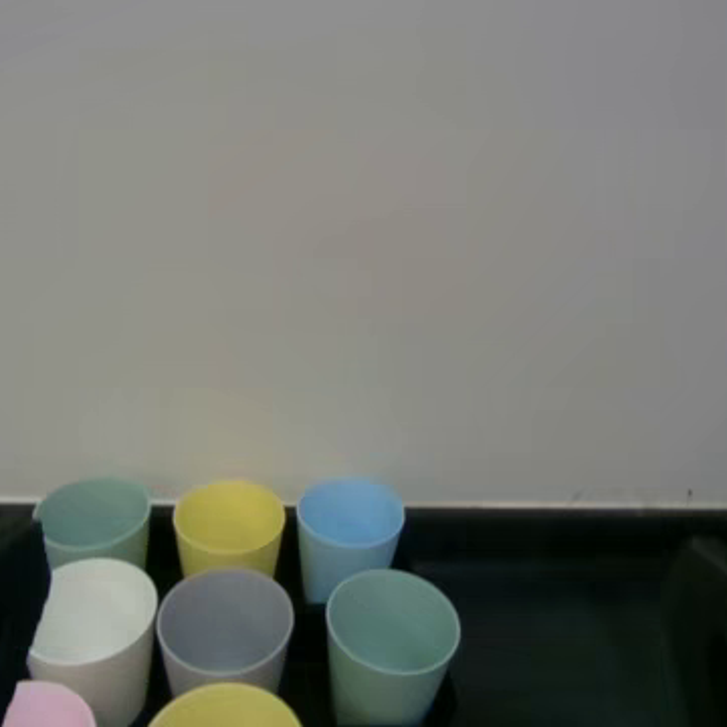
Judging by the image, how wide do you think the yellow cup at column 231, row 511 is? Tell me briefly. About 7.1cm across.
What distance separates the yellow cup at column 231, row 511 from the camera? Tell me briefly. 46.3cm, roughly.
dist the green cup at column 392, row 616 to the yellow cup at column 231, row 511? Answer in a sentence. The distance is about 13.4cm.
